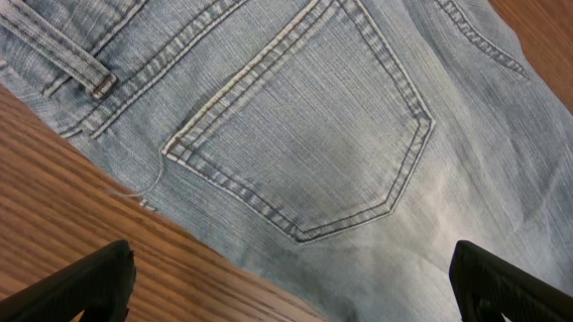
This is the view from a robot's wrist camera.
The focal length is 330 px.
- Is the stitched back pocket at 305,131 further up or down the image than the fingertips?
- up
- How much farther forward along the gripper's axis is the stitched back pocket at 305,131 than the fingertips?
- 5.0 inches
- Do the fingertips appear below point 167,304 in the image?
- no
